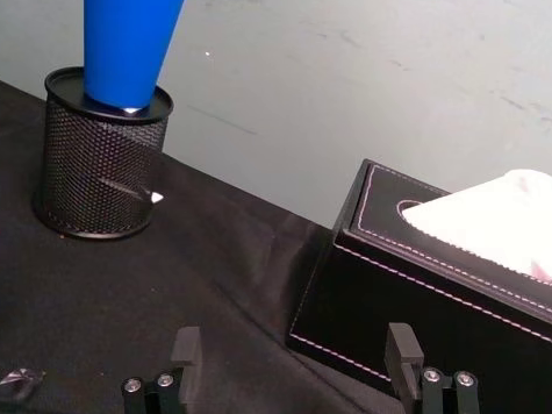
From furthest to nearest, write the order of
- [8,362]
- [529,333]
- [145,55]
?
[145,55] > [529,333] > [8,362]

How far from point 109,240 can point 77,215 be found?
29 mm

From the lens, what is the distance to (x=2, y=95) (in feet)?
1.498

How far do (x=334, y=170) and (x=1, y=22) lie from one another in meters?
0.642

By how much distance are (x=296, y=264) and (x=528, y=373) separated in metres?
0.174

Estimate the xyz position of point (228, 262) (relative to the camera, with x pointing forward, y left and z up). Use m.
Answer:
(0.348, 0.036, -0.042)

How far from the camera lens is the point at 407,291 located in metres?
0.257

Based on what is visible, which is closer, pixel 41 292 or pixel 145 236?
pixel 41 292

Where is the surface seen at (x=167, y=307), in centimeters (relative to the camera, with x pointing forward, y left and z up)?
(28.9, 6.8, -6.3)

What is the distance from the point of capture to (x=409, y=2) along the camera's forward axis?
57.4 centimetres

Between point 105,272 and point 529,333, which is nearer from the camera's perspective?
point 529,333

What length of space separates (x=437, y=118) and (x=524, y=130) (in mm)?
108

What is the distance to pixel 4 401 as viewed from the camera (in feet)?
0.680

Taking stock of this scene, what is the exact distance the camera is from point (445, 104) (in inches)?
24.00

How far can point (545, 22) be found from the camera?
1.768 feet

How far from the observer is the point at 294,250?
39.2 cm

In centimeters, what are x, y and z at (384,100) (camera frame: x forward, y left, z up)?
(63.2, -14.9, 14.7)

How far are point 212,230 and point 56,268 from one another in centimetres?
12.6

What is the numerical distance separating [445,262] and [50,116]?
0.839 ft

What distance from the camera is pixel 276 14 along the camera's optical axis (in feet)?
2.067

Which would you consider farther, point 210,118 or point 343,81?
point 210,118

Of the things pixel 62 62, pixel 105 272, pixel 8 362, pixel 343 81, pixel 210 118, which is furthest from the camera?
pixel 62 62

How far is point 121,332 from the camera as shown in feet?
0.858
